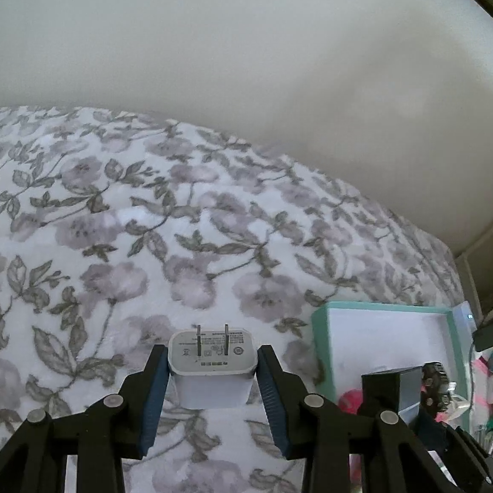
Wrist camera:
Is the white charger small enough across to fit a 8.5 cm opening? Answer yes or no.
=> yes
When you look at this picture and think about how far things are from the camera, which would you say is nearer, the floral bedspread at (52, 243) or the white charger?
=> the white charger
